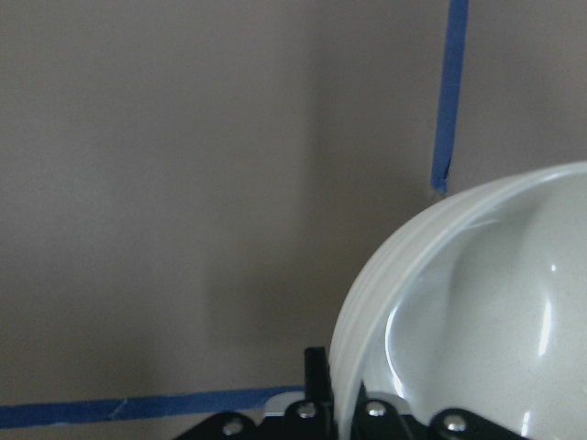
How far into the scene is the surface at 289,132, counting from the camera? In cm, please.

17.7 centimeters from the camera.

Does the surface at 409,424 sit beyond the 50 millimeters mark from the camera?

Yes

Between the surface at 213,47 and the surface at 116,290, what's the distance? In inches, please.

About 4.1 inches.

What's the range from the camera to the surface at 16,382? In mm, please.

The surface at 16,382 sits about 166 millimeters away.

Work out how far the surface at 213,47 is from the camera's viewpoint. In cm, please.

I'd say 16.6 centimeters.

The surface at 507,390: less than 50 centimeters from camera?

Yes

